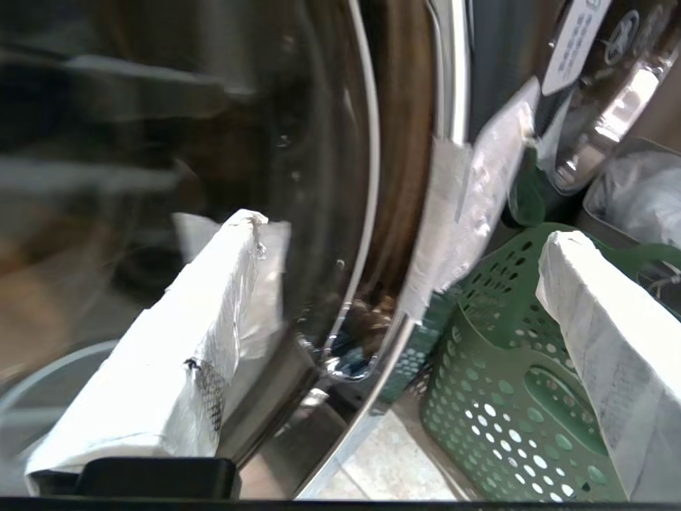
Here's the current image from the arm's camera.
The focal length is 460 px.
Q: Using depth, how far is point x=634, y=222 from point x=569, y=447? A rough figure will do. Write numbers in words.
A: Forty-two centimetres
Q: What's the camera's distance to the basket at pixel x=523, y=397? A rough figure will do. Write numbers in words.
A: Forty-two centimetres
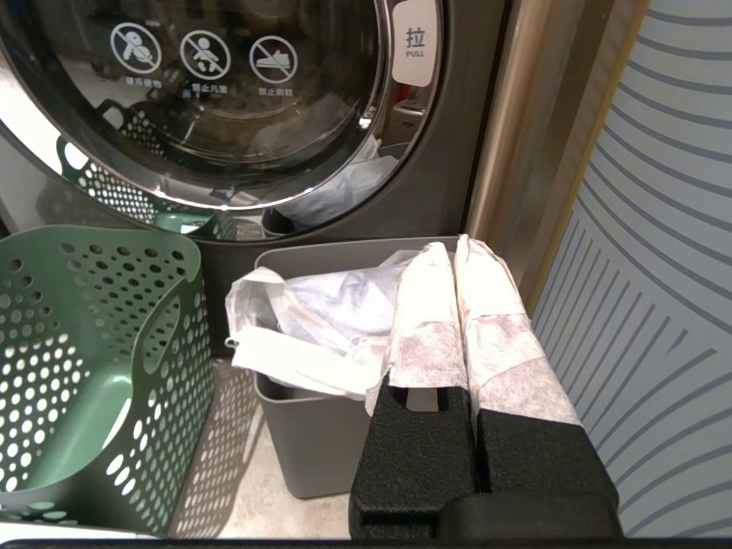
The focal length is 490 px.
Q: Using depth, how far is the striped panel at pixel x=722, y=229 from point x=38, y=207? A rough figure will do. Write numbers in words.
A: Eighty centimetres
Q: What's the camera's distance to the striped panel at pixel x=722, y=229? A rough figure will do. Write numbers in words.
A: Eighteen centimetres
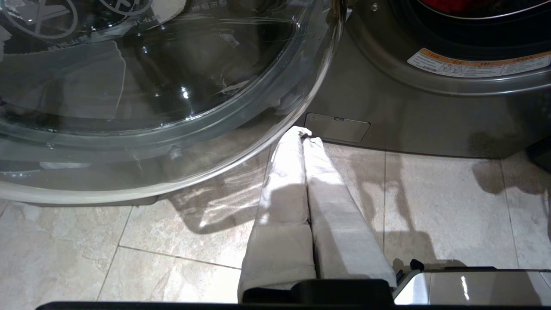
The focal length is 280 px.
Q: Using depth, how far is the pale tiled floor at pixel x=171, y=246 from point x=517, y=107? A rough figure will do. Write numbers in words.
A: Eighty-six centimetres
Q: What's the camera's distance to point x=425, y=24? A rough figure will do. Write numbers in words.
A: Forty-eight centimetres
